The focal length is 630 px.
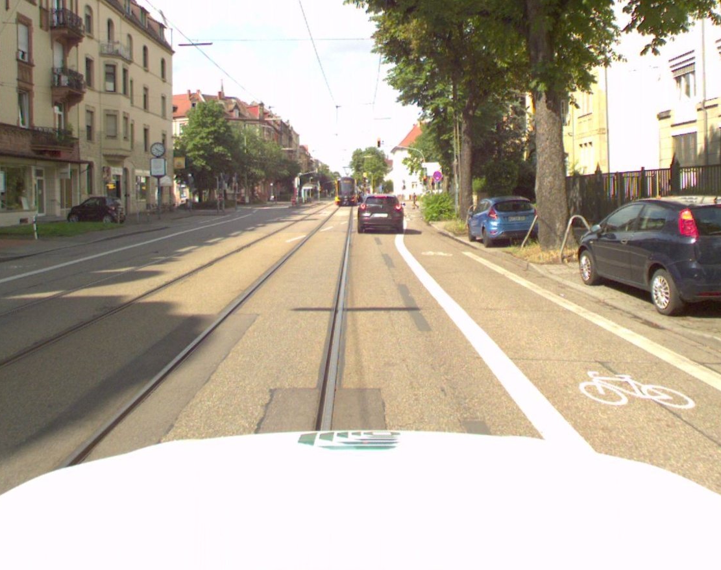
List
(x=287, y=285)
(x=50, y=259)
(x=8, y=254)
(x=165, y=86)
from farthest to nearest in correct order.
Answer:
(x=165, y=86) → (x=8, y=254) → (x=50, y=259) → (x=287, y=285)

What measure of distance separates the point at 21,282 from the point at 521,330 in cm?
938

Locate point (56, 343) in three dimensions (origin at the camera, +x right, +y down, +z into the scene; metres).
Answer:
(-3.26, 0.59, 6.79)

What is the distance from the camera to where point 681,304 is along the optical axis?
8.60 meters

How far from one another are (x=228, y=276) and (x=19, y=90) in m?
26.8

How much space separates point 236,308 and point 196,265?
5557mm

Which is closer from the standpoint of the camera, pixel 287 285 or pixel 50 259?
pixel 287 285

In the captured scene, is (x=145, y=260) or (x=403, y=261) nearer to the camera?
(x=403, y=261)

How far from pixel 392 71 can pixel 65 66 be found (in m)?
18.8

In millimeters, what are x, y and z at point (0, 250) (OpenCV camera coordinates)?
(-11218, -1087, 19319)

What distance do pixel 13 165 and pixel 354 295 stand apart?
28444 mm

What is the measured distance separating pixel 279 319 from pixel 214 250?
1061cm

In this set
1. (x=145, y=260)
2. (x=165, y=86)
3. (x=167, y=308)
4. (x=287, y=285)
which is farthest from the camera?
(x=165, y=86)

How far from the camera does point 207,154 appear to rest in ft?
244

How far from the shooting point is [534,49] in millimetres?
13909

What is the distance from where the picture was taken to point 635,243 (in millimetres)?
8947

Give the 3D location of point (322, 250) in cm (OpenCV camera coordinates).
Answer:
(-105, -99, 1726)

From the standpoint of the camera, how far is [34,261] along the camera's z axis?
16.1 metres

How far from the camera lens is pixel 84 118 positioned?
127ft

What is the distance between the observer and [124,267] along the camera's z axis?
14069 millimetres

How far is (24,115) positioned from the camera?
106 feet

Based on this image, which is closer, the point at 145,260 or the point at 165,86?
the point at 145,260

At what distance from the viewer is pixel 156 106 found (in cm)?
5338
